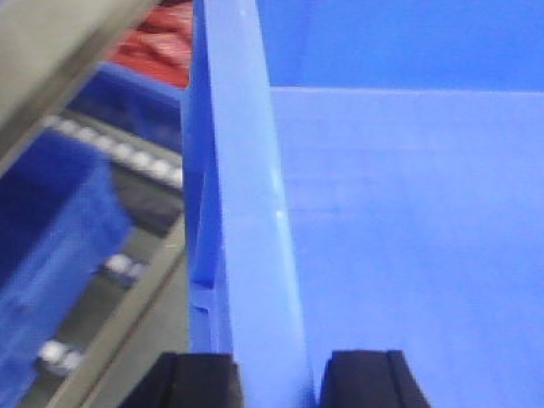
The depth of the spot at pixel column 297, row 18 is 35.9 centimeters.
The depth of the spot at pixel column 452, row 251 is 34.1 centimeters.
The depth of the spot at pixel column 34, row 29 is 41.8 centimeters.
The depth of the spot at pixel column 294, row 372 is 11.0 centimeters.
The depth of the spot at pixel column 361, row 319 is 31.4 centimeters.
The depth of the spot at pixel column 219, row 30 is 16.3 centimeters.
